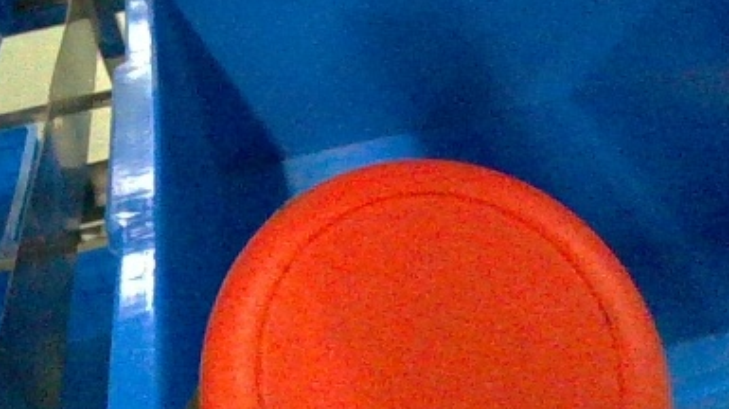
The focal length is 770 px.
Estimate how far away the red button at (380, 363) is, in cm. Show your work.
Physical span ≈ 4.1 cm
Opposite edges: (201, 363), (665, 363)
Apparent span = 665 - 201 = 464 px
Distance from the camera = focal length * physical span / apparent span = 770 * 4.1 / 464 = 6.8 cm
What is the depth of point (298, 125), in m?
0.54
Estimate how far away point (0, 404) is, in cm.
34.5
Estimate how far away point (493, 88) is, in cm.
55.6
